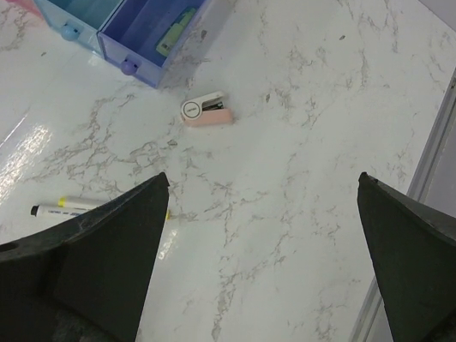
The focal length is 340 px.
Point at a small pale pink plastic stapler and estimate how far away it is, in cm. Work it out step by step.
Location: (201, 111)
Endpoints: (183, 119), (223, 107)
Span in pixels = √((223 − 183)² + (119 − 107)²) = 42 px
Physical span ≈ 5.7 cm
Distance = focal length × physical span ÷ span in pixels = 340 × 5.7 ÷ 42 = 46.1 cm
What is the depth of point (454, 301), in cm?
7.4
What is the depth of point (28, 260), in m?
0.06
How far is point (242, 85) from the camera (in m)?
0.48
